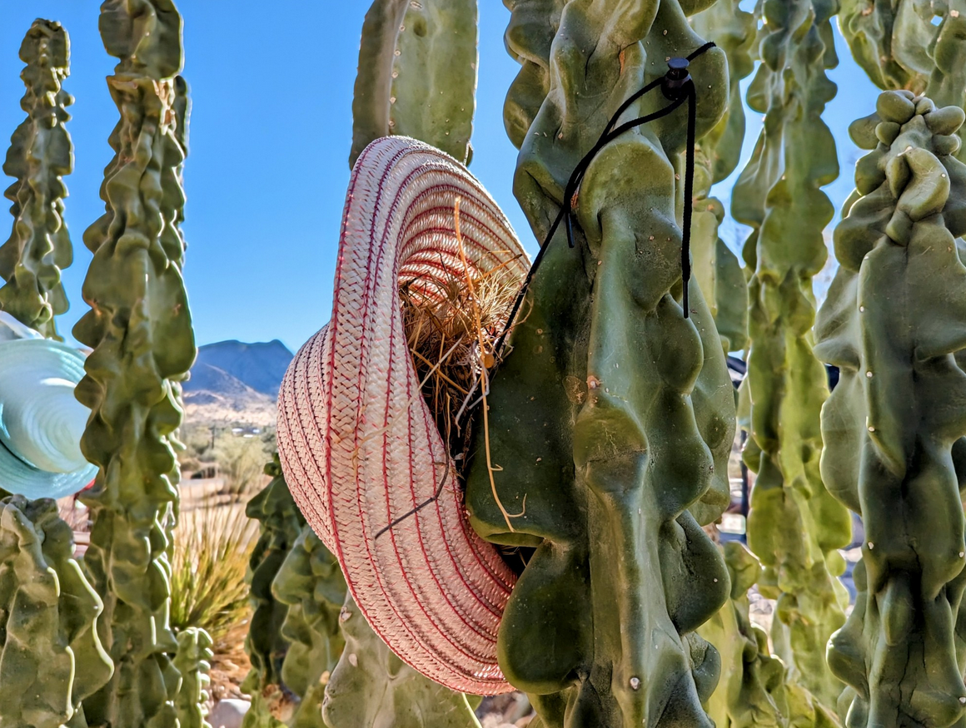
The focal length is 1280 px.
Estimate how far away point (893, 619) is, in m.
0.997
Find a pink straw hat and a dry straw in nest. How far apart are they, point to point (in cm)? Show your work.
Pink straw hat: at (390, 419), depth ≈ 82.6 cm
Dry straw in nest: at (460, 349), depth ≈ 92.1 cm
Offset across the image ≈ 6.3 cm
Depth offset = 92.1 - 82.6 = 9.5 cm
Distance = √(offset across the image² + depth offset²) = √(6.3² + 9.5²) = 11.4 cm
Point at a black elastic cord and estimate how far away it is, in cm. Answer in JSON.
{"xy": [586, 164], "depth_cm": 83.3}
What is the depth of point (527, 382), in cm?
83.9
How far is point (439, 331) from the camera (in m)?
0.957
